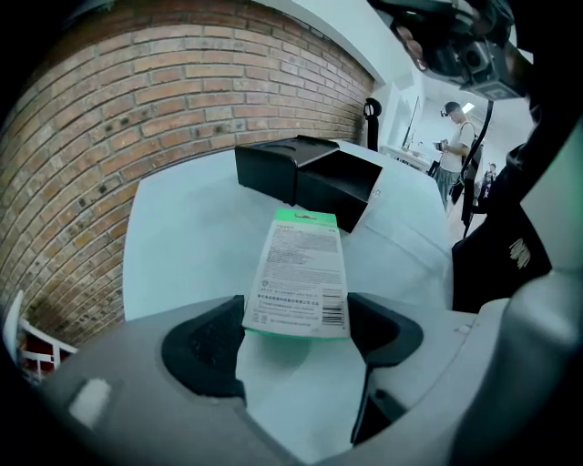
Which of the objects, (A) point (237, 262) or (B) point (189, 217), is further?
(B) point (189, 217)

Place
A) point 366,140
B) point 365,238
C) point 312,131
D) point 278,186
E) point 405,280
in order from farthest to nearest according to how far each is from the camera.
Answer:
point 366,140, point 312,131, point 278,186, point 365,238, point 405,280

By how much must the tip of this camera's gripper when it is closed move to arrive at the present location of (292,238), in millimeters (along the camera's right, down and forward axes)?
(-9, -47, 1)

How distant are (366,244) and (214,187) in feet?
1.01

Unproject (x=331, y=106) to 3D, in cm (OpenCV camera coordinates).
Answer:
(25.9, -85.9, 75.3)

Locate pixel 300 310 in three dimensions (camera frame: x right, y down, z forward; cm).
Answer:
(0.4, 5.0, 7.8)

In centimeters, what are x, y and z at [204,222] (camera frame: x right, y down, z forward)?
(-13.9, -1.1, 19.1)

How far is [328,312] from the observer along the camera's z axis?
3.04 inches

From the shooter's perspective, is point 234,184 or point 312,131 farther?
point 312,131

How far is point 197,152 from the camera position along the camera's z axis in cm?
43.7

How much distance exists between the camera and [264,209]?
222mm

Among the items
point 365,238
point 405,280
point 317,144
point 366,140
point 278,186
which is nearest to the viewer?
point 405,280

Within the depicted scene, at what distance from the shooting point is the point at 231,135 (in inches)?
19.44

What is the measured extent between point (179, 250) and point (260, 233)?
114 millimetres

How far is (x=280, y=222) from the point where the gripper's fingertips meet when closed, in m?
0.06

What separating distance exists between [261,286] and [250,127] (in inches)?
27.21

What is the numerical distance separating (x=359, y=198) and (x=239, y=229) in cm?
16.6

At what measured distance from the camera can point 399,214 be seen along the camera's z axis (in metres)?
0.25

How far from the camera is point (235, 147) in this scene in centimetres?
22.5

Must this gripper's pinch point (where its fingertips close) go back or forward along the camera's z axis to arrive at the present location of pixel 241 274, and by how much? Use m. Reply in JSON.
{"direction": "forward", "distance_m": 0.031}

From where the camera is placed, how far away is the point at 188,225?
0.18 m

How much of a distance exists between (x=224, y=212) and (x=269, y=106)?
2.084 feet

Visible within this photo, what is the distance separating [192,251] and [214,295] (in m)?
0.07

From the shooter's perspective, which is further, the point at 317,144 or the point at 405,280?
the point at 317,144

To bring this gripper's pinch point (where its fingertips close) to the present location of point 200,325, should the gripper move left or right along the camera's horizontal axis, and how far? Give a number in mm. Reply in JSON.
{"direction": "left", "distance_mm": 47}

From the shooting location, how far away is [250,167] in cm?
23.6

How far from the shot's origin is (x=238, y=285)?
13.2cm
